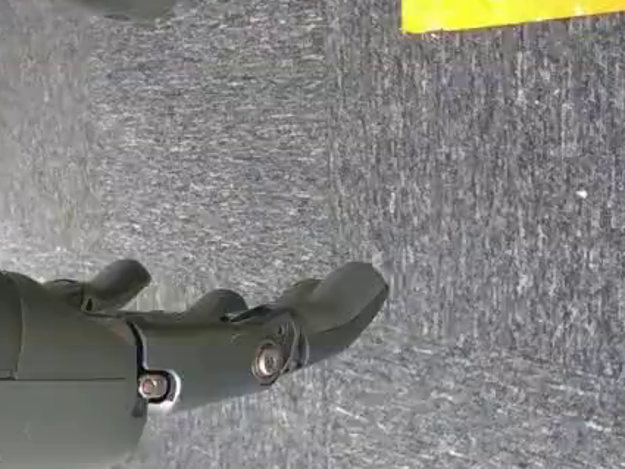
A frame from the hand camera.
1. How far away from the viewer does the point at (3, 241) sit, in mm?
1297 millimetres
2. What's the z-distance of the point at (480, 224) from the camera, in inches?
25.4 inches
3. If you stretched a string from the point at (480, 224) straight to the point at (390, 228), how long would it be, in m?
0.100 metres
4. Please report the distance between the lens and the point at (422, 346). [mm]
711 millimetres
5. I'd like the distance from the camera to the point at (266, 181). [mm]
805 millimetres
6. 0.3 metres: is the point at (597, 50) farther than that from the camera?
yes
